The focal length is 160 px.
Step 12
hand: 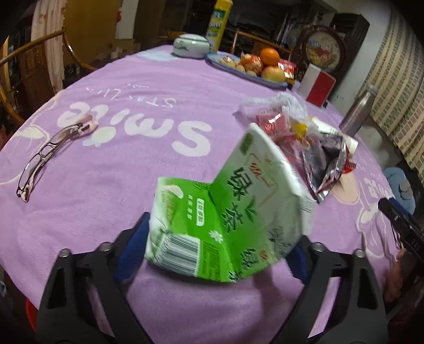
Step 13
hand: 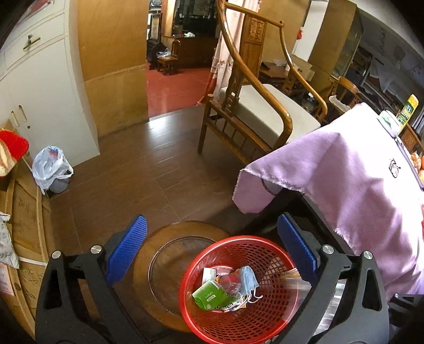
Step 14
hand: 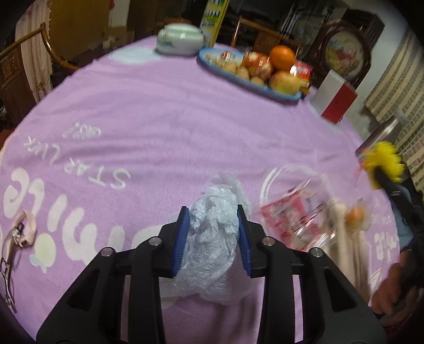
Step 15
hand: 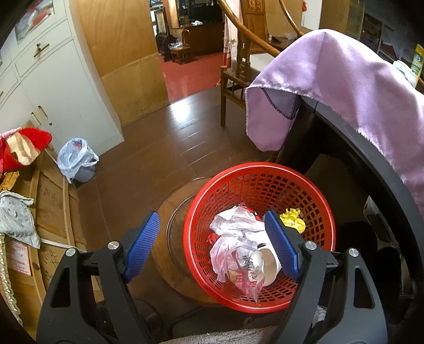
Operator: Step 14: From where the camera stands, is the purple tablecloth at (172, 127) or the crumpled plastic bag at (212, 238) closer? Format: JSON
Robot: {"result": "crumpled plastic bag"}
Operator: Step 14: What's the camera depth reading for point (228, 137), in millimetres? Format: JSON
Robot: {"result_mm": 208}
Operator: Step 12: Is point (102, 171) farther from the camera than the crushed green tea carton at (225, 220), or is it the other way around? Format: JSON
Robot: {"result": "point (102, 171)"}
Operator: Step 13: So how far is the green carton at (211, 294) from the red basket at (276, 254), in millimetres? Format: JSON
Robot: {"result_mm": 177}
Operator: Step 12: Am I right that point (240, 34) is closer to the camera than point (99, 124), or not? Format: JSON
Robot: {"result": false}
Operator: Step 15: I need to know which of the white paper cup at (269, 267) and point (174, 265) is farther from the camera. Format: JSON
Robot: {"result": "point (174, 265)"}
